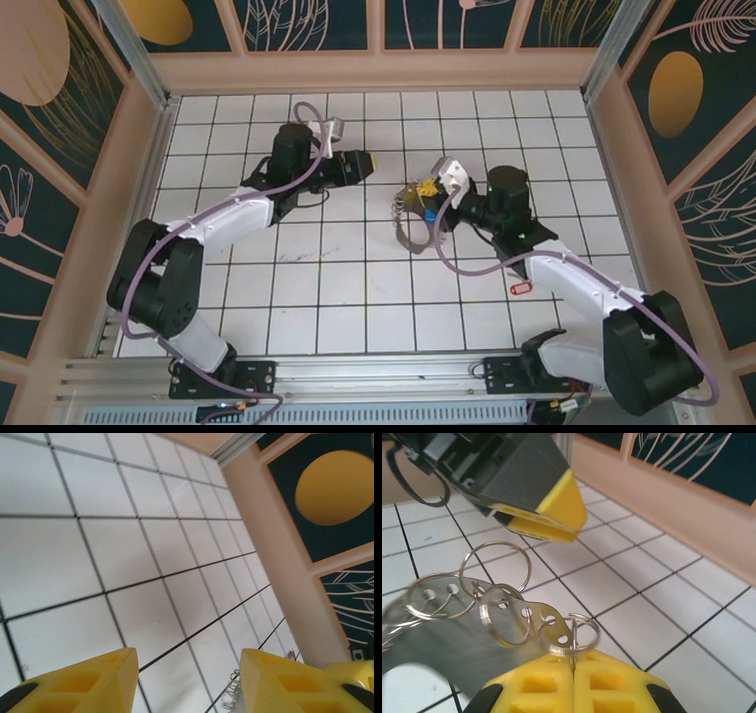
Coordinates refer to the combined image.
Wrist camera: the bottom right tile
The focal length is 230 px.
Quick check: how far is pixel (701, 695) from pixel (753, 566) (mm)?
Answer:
305 millimetres
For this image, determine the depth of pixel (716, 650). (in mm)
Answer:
320 millimetres
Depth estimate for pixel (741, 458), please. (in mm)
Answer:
407 millimetres
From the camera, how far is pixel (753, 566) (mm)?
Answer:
442 millimetres
